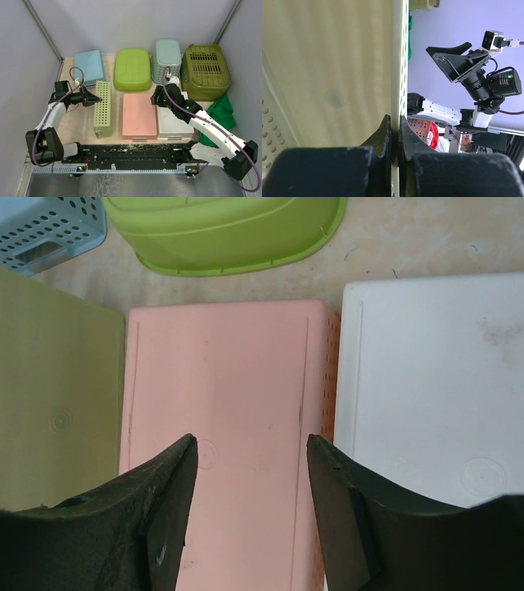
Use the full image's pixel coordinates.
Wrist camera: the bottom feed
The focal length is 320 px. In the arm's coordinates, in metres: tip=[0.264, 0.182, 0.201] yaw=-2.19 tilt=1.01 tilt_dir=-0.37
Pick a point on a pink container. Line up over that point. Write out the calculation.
Pink container: at (221, 427)
Spot straight below the gripper: (306, 435)
Offset right in the image ≈ -0.072 m
Offset up in the image ≈ 0.005 m
Image right, in the arm's axes = (cos(yaw), sin(yaw)) = (cos(-2.19), sin(-2.19)) = (-0.580, -0.814)
Image up, in the arm's axes = (-sin(yaw), cos(yaw)) = (0.814, -0.580)
Move = offset right * image right + offset up * image up = -0.072 * (-0.580, -0.814) + 0.005 * (0.814, -0.580) = (0.046, 0.056) m
Goal = tip + move = (0.264, 0.182) + (0.046, 0.056) = (0.310, 0.238) m
Length of the move = sqrt(0.046^2 + 0.056^2) = 0.072 m
Lined up before moving (within 0.02 m)? 0.072 >= 0.02, so no
